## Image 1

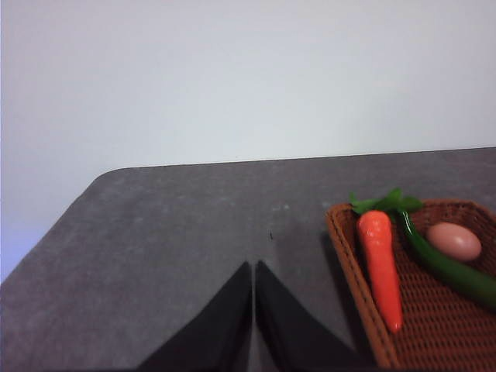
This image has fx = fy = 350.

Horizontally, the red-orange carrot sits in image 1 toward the right.
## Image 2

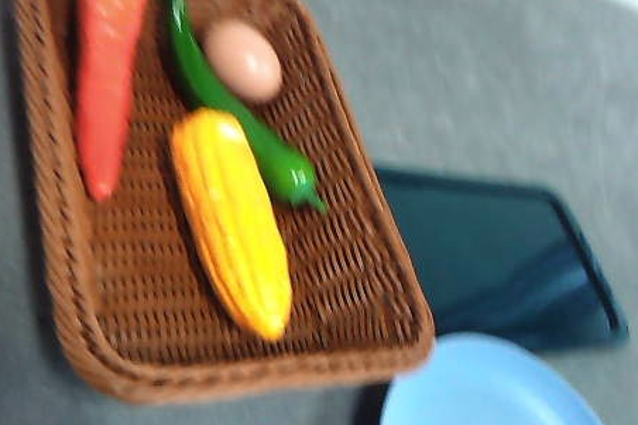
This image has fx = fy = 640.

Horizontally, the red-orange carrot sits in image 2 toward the left.
